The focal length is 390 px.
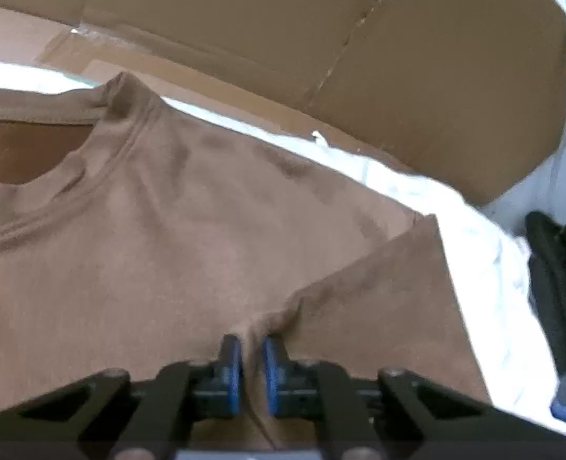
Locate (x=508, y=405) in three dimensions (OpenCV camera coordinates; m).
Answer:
(0.162, 0.120, 0.223)

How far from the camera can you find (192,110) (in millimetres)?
237

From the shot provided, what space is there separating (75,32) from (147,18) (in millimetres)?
60

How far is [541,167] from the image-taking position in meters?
0.34

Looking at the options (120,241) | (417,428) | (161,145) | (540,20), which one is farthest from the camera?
(540,20)

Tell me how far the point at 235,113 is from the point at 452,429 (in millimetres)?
252

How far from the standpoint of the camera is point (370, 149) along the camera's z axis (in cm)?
34.1

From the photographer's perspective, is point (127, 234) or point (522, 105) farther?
point (522, 105)

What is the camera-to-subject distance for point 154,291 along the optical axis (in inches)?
5.75

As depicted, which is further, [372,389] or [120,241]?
[120,241]

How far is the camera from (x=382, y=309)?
198mm

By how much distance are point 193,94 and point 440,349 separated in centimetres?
23.6

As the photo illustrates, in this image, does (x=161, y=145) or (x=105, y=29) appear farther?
(x=105, y=29)

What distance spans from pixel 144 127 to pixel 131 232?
0.202 ft

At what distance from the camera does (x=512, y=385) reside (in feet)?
0.78

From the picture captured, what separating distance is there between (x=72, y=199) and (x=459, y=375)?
217 millimetres

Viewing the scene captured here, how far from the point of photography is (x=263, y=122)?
0.924 feet

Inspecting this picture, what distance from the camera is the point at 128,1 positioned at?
250 mm

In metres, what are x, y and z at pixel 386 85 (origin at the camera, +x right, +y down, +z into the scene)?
(0.086, -0.119, 0.299)

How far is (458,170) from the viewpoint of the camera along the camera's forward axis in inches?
14.06

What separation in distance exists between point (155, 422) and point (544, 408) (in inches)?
12.54

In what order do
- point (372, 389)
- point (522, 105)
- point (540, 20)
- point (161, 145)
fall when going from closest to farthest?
point (372, 389)
point (161, 145)
point (540, 20)
point (522, 105)

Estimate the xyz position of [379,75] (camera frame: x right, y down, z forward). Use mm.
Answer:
(80, -125, 293)
